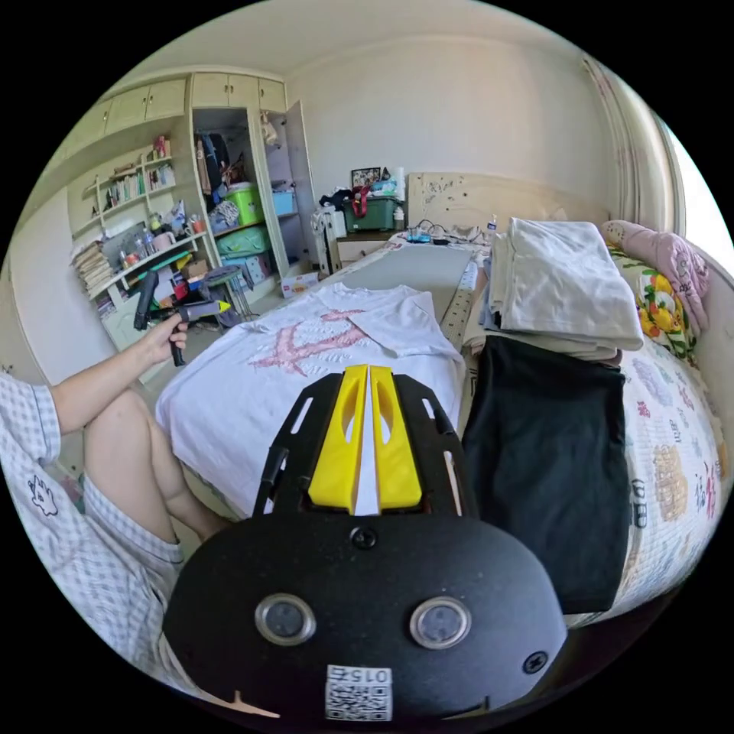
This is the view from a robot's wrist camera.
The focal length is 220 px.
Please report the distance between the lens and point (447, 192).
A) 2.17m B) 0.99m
A
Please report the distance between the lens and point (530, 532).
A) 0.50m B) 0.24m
B
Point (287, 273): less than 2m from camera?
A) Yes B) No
B
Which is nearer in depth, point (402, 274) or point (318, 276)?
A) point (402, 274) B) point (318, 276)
A
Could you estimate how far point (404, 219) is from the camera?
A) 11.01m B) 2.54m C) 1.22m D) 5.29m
B
